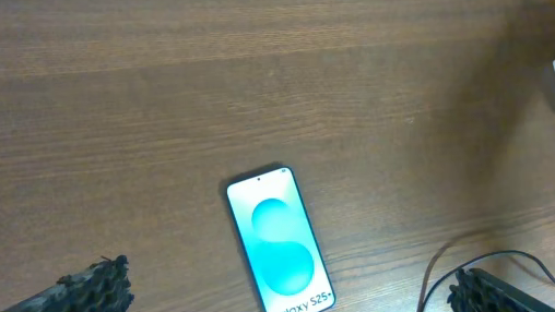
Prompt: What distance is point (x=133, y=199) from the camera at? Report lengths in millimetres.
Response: ~360 millimetres

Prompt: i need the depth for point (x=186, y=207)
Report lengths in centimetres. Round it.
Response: ~37 centimetres

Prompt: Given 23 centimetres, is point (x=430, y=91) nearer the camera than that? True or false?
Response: false

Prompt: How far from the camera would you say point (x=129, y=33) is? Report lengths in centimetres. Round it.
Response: ~39 centimetres

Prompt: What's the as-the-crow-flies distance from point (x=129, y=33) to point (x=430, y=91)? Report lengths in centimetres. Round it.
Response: ~37 centimetres

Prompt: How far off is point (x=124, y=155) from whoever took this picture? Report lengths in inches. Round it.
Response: ~14 inches

